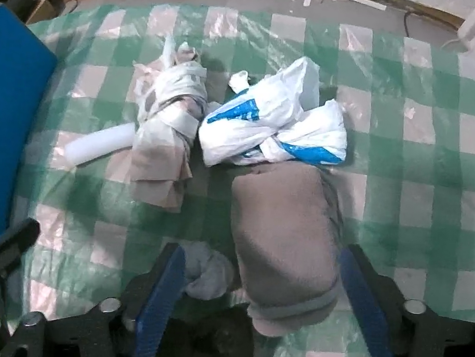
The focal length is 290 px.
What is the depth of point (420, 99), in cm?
21.2
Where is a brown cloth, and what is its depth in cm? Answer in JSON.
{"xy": [285, 208], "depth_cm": 15.2}
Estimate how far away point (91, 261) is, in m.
0.198
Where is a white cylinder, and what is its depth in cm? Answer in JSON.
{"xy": [100, 143], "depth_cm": 20.7}
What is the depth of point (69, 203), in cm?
20.3
